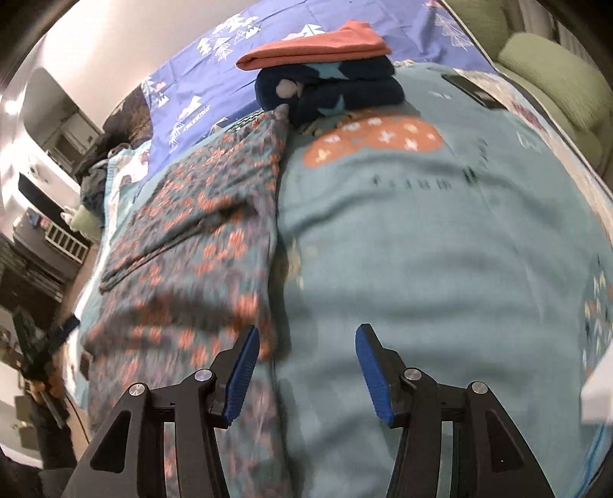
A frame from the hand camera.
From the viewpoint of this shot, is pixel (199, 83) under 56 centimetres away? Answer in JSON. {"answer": false}
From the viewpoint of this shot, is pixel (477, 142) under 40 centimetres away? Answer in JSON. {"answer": true}
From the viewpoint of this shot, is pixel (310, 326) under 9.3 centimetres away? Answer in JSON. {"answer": false}
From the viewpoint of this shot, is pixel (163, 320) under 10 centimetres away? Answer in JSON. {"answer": false}
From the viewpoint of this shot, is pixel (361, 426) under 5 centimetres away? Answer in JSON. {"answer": false}
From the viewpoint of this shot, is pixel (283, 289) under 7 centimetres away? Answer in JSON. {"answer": false}
